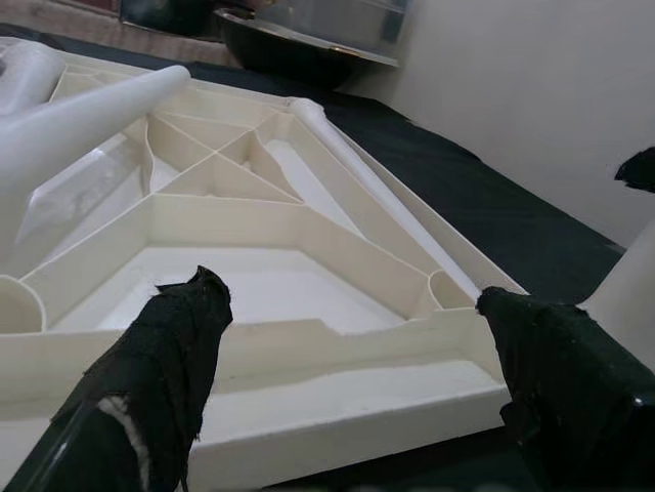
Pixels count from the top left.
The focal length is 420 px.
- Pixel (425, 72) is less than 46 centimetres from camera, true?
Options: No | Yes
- No
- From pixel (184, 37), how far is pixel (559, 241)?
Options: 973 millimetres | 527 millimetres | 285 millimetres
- 973 millimetres
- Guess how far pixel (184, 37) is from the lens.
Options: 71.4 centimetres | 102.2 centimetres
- 102.2 centimetres
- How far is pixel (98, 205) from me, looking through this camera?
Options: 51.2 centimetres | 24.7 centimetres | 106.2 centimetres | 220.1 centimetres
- 24.7 centimetres
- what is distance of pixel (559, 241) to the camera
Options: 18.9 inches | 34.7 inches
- 18.9 inches
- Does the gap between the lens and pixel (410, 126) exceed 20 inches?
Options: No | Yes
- Yes
